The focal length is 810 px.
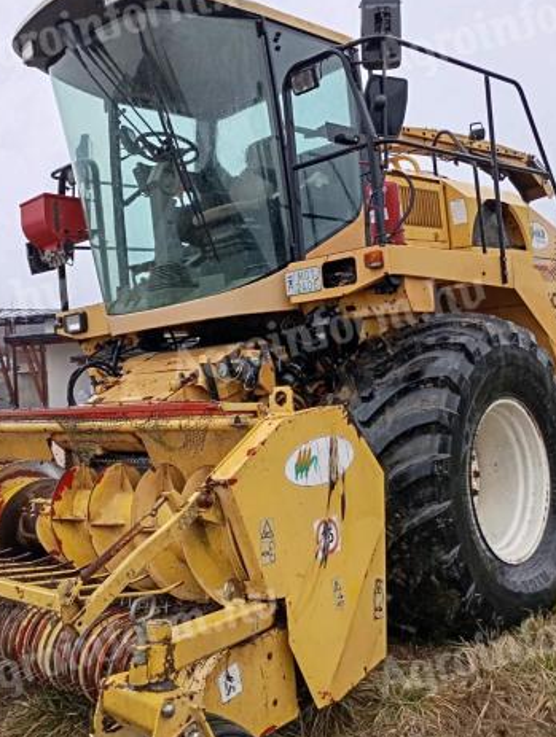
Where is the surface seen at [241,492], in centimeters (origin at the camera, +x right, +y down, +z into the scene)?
(-11, 37, 244)

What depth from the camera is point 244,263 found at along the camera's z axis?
3990mm

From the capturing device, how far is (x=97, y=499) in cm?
311

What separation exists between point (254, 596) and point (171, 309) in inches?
80.4

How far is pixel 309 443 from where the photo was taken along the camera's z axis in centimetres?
270

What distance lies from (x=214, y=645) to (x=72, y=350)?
21359mm

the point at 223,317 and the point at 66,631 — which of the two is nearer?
the point at 66,631

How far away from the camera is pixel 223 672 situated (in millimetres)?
2305

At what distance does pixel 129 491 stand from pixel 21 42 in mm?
2772

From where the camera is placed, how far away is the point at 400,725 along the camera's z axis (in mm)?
2818

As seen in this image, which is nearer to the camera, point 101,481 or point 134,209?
point 101,481

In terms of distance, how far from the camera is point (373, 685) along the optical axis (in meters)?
3.05

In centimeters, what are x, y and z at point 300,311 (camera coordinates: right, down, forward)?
(11, -28, 397)

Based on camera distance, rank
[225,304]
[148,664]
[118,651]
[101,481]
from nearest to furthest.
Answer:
1. [148,664]
2. [118,651]
3. [101,481]
4. [225,304]

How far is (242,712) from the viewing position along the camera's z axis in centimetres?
236

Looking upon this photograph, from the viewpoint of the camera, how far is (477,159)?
4538 mm

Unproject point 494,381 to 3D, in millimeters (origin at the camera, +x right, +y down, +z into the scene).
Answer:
(967, 55, 3660)

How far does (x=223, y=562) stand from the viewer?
8.79ft

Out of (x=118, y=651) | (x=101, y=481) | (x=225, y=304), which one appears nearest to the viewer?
(x=118, y=651)

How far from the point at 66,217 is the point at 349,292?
2151mm

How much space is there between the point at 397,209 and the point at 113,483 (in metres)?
2.16

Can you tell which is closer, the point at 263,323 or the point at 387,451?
the point at 387,451

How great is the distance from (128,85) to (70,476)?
7.00ft
